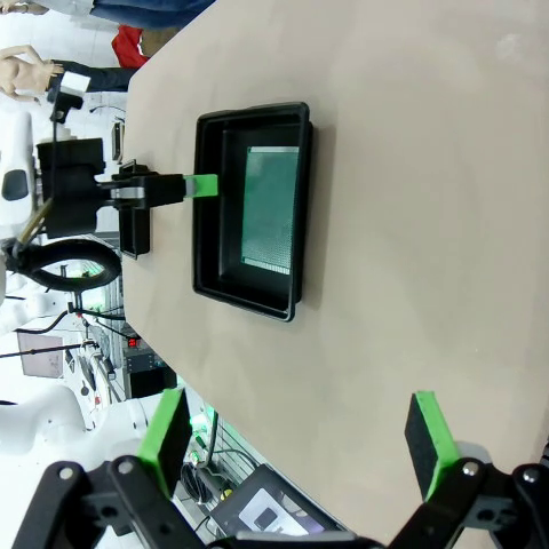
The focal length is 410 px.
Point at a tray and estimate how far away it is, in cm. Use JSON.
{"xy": [248, 237], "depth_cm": 43.5}
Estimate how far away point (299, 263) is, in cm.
36.8
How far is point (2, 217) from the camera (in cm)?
27.2
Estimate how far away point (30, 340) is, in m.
2.35
